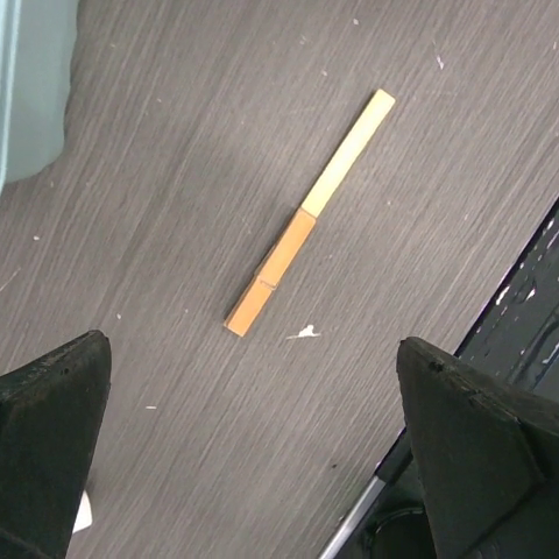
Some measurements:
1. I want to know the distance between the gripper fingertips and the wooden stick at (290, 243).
17.2 centimetres.
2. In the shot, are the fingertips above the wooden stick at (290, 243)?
No.
